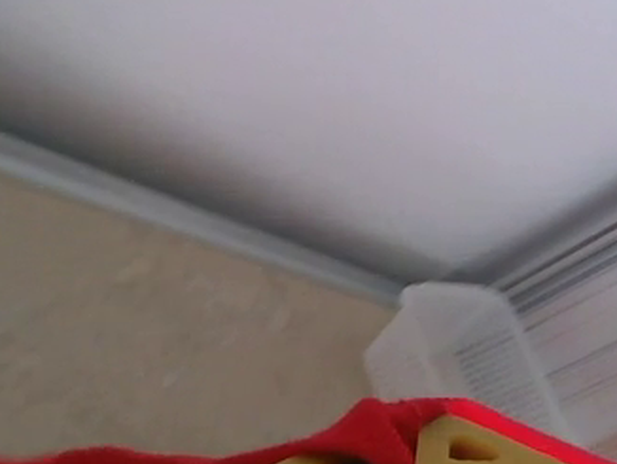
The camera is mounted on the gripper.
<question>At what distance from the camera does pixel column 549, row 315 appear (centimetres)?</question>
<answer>about 101.8cm</answer>
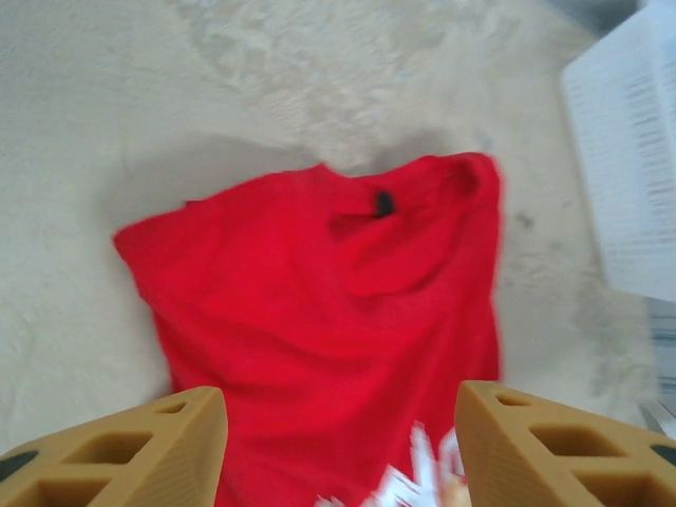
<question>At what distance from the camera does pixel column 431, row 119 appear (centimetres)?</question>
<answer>about 34.0cm</answer>
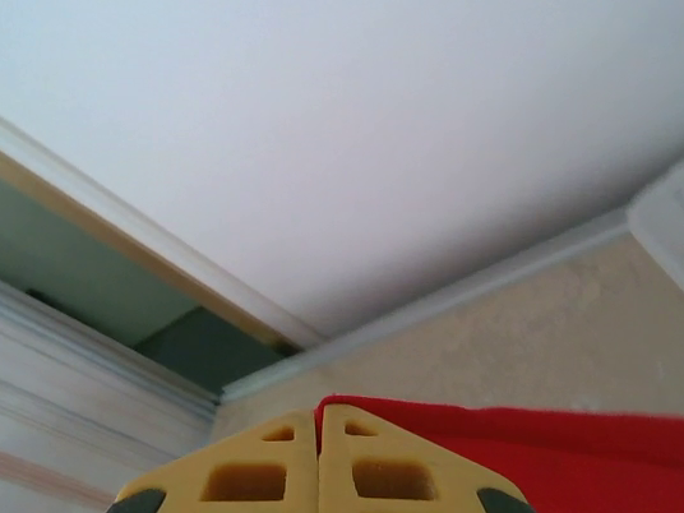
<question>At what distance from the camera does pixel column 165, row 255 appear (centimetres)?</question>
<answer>about 87.7cm</answer>
